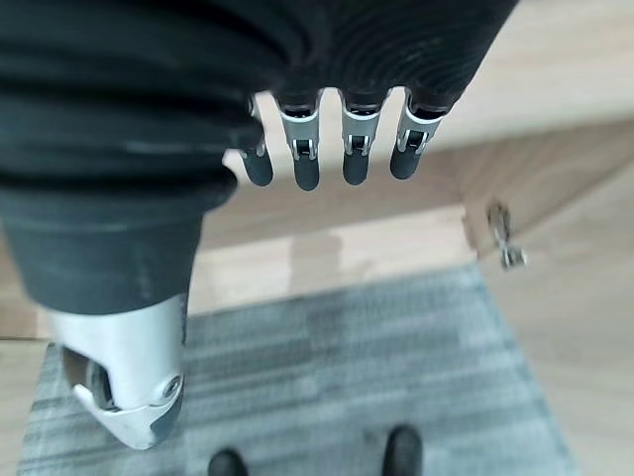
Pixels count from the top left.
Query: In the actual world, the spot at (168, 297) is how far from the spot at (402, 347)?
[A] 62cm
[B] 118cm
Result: A
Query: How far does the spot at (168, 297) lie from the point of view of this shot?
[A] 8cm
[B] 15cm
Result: A
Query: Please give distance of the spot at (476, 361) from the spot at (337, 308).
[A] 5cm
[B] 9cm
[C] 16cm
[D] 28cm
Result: D
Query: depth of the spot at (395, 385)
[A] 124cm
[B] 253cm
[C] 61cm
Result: C
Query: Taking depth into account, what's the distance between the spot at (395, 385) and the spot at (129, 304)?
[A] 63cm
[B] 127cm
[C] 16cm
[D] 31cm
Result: A
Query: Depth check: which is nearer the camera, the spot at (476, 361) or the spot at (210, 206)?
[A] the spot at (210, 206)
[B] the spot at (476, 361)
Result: A
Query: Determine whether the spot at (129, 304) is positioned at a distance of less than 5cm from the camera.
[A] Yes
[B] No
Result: B
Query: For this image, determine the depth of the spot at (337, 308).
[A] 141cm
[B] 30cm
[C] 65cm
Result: C
